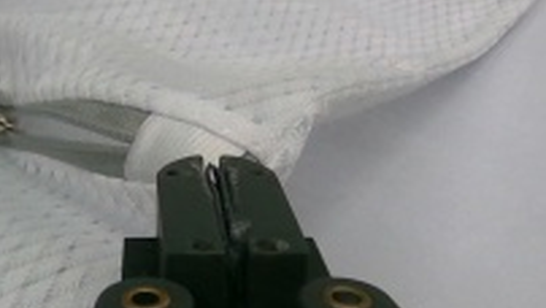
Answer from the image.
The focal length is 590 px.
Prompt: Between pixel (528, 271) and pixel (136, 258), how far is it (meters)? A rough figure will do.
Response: 0.14 m

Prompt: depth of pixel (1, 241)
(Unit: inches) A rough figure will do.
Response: 6 in

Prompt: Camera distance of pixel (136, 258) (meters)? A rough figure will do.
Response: 0.09 m

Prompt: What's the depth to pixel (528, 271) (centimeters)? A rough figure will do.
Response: 19 cm

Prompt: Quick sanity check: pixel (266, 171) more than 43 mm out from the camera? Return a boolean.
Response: true

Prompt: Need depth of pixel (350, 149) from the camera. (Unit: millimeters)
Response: 221 mm

